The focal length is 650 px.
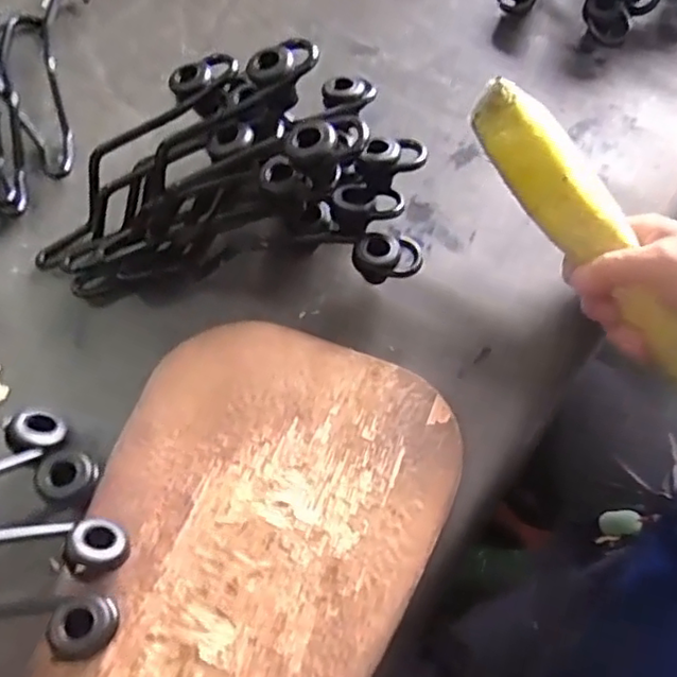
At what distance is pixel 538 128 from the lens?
0.417 meters

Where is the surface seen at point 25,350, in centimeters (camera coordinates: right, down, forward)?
(-20.9, 1.1, 48.8)

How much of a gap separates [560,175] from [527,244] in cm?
7.8

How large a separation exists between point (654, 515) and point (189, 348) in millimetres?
381

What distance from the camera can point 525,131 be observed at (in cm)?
41.9

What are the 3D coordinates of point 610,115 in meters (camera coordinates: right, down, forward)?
(0.231, -0.187, 0.535)

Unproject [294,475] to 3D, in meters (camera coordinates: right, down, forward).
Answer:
(-0.025, 0.088, 0.418)

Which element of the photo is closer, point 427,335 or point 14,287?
point 427,335

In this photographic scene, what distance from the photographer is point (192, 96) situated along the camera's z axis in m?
0.500

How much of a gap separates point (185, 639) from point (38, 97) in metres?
0.446

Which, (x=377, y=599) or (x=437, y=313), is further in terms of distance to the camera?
(x=437, y=313)

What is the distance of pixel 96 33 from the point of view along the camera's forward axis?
1.951 ft

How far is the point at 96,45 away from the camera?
58.9 centimetres

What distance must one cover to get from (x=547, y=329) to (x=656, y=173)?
177 millimetres

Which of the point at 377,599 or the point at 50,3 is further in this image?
the point at 50,3

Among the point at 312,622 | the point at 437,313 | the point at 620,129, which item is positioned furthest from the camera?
the point at 620,129

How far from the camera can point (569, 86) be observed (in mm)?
550

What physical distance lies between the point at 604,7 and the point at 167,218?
1.312 ft

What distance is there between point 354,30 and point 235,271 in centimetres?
25.9

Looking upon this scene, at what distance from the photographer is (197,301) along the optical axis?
502 millimetres

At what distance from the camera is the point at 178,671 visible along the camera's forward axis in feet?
1.234

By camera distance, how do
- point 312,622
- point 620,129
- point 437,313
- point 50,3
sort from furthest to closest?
1. point 50,3
2. point 620,129
3. point 437,313
4. point 312,622

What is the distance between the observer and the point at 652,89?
54.7 centimetres
